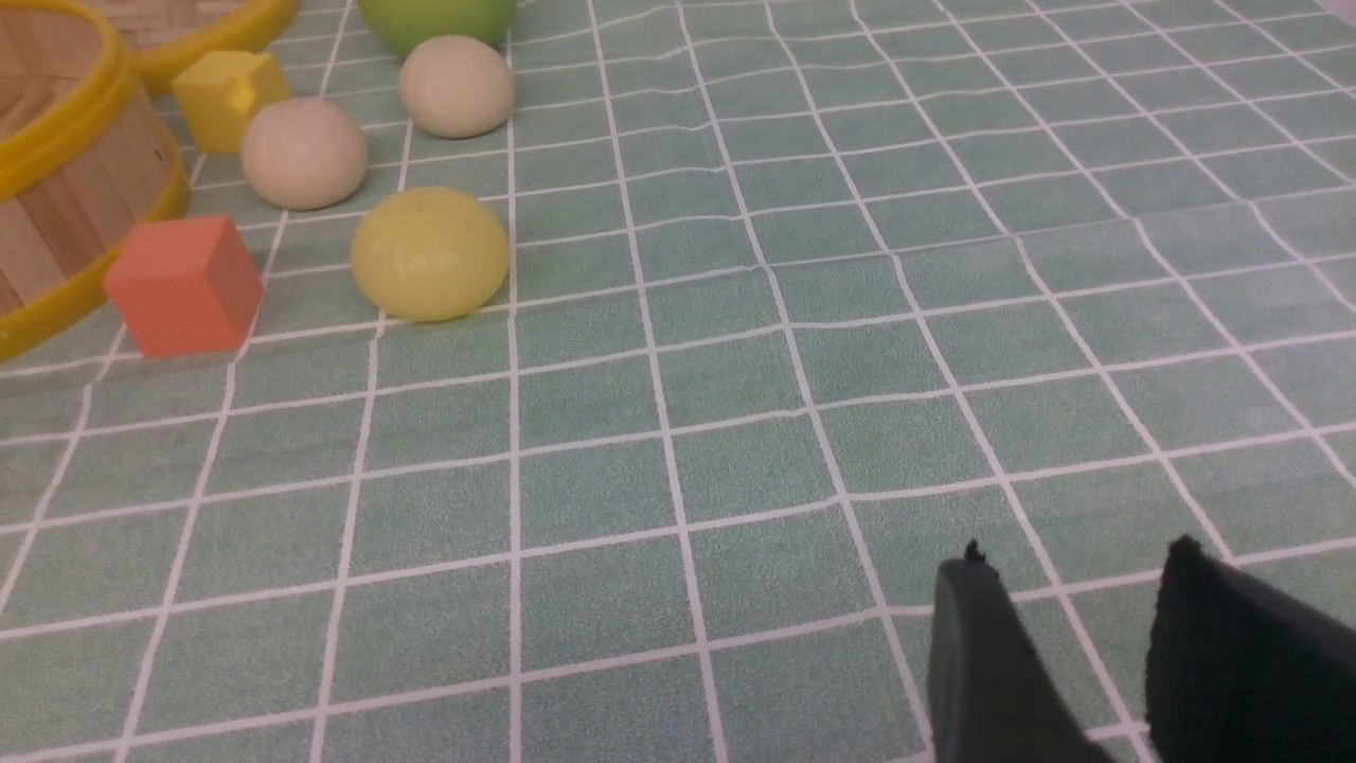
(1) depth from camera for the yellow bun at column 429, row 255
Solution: Seen from the camera, the yellow bun at column 429, row 255 lies at a depth of 0.334 metres.
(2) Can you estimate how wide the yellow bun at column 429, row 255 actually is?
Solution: The width across the yellow bun at column 429, row 255 works out to 0.055 metres.
